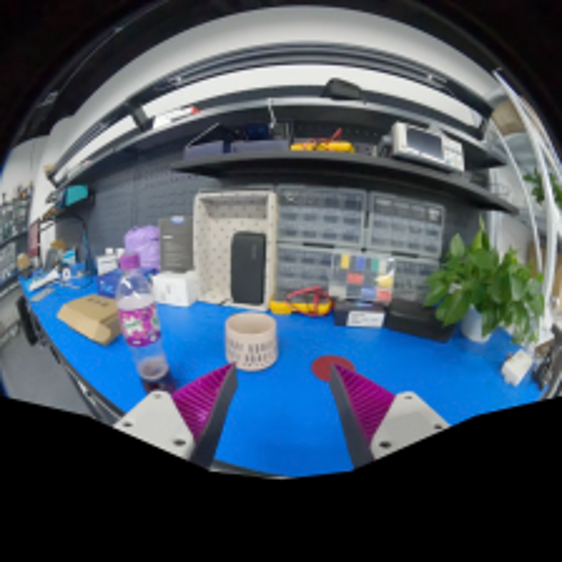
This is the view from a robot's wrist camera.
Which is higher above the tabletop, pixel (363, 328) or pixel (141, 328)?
pixel (141, 328)
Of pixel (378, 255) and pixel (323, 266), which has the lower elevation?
pixel (323, 266)
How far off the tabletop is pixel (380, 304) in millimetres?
52 mm
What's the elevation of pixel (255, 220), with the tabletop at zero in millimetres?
265 mm
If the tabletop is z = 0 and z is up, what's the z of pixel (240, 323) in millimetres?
67 mm
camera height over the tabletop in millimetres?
279 mm
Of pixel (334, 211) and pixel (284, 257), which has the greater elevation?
pixel (334, 211)
